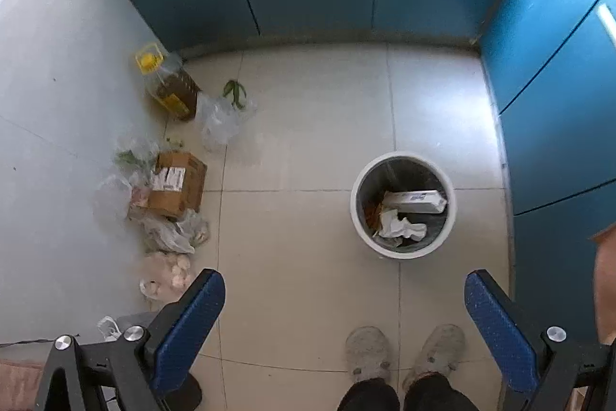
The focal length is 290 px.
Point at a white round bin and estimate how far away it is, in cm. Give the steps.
Position in the image: (357, 217)
Edges: (377, 254), (428, 160)
Apparent size = sqrt((428 - 377)^2 + (254 - 160)^2) = 107 px
True size ≈ 25.2 cm
Depth = focal length * true size / apparent size = 290 * 25.2 / 107 = 68.3 cm
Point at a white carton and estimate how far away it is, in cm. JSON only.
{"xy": [414, 201], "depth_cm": 70.4}
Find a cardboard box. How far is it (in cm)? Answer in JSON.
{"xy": [175, 184], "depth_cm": 80.8}
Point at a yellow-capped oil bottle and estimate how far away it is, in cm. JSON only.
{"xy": [168, 82], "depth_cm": 83.1}
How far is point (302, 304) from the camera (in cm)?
83.2
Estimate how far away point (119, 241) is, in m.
0.704
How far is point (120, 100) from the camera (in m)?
0.719
